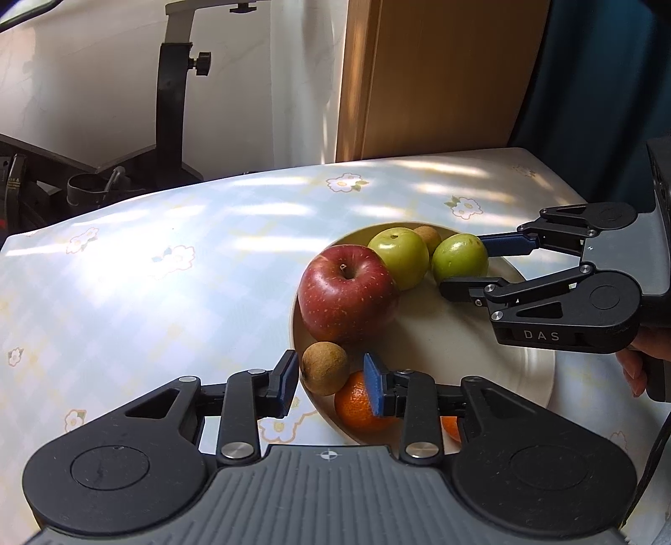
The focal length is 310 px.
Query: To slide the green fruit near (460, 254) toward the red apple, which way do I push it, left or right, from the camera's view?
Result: Left.
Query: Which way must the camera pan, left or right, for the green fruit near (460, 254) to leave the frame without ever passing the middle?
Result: Left.
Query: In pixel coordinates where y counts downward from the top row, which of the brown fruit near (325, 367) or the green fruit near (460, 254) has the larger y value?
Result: The brown fruit.
